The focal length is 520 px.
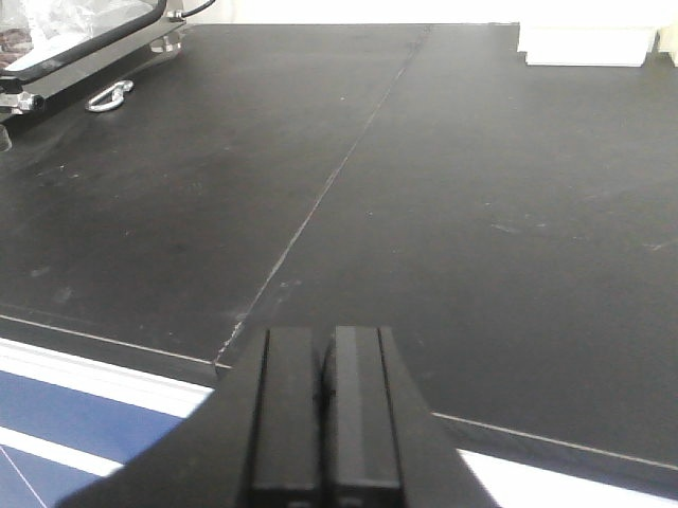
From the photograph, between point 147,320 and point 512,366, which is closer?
point 512,366

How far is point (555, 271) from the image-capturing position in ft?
1.094

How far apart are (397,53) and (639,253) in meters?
0.500

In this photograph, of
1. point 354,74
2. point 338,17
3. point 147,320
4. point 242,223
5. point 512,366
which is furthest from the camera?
point 338,17

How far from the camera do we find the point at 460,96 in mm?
589

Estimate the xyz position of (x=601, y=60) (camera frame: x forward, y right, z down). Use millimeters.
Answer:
(615, 320, -198)

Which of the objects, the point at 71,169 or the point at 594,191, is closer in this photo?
the point at 594,191

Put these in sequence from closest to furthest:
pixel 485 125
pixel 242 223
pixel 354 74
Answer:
pixel 242 223, pixel 485 125, pixel 354 74

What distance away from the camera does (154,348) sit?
317 mm

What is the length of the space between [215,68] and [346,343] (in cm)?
74.4

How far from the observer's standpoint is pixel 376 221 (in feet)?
1.317

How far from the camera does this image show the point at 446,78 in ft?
2.101

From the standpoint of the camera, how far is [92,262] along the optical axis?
39.9 centimetres

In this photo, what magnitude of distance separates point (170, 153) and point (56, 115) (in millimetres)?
229

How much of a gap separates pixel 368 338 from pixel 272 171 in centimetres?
39.5

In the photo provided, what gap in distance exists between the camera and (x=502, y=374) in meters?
0.273

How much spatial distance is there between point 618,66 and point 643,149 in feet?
0.704

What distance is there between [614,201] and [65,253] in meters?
0.421

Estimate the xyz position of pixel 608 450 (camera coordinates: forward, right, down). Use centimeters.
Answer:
(23.4, 12.5, 9.8)

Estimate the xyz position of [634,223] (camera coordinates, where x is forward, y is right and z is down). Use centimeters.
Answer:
(36.5, 21.2, -0.5)

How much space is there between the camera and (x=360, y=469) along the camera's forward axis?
0.071 m

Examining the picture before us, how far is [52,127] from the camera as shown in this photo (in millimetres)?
640

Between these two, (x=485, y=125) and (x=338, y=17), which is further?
(x=338, y=17)
